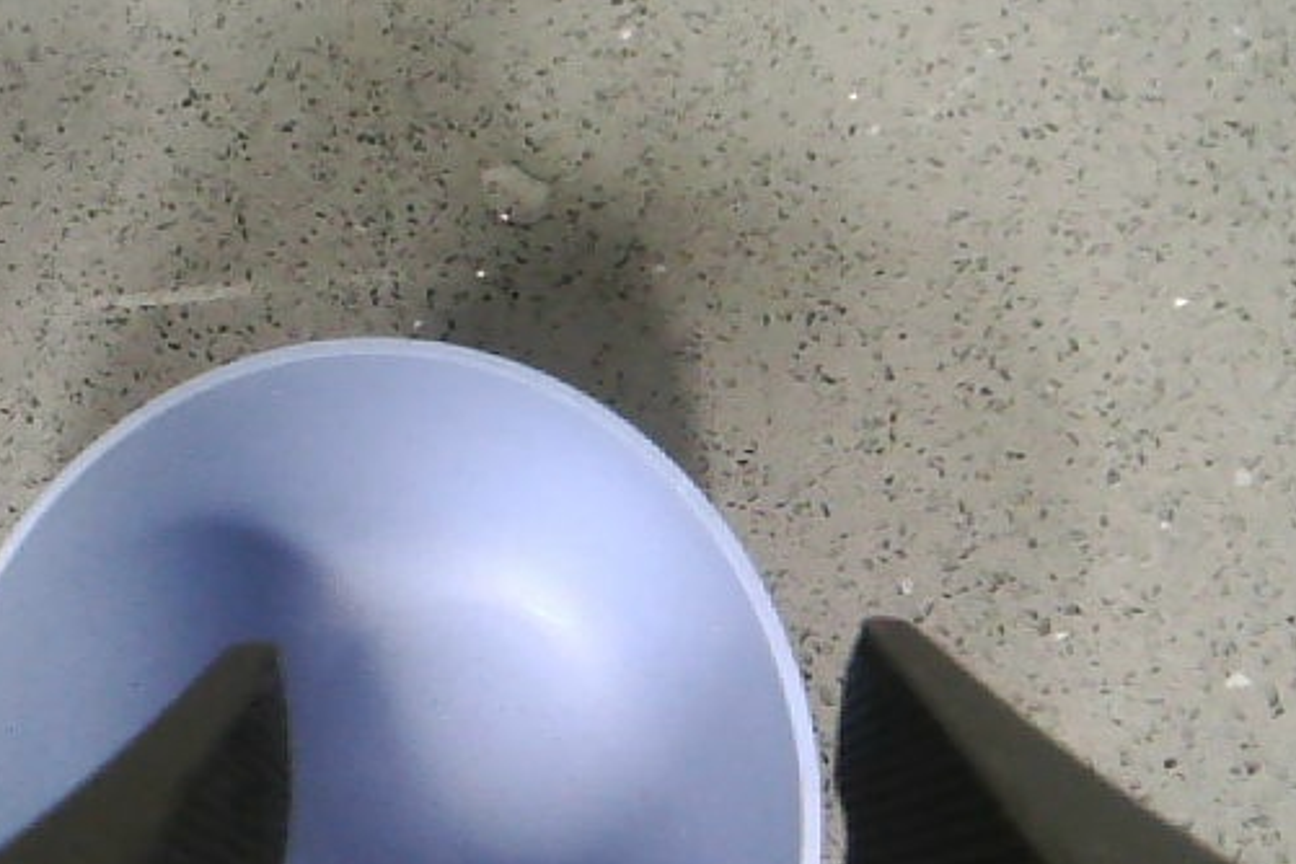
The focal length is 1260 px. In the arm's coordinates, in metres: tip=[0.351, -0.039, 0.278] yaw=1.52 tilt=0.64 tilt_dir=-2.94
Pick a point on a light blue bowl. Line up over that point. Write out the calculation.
Light blue bowl: at (557, 772)
Where the gripper would land: (694, 720)
Gap right in the picture ≈ -0.031 m
Gap up in the picture ≈ -0.010 m
Picture right, in the arm's axes = (cos(yaw), sin(yaw)) = (cos(1.52), sin(1.52)) = (0.051, 0.999)
Picture up, in the arm's axes = (-sin(yaw), cos(yaw)) = (-0.999, 0.051)
Move = gap right * picture right + gap up * picture up = -0.031 * (0.051, 0.999) + (-0.010) * (-0.999, 0.051) = (0.008, -0.031) m
Target = tip + move = (0.351, -0.039) + (0.008, -0.031) = (0.359, -0.070) m
Length of the move = sqrt(0.008^2 + (-0.031)^2) = 0.032 m
Lined up to begin with (within 0.02 m)? 0.032 >= 0.02, so no
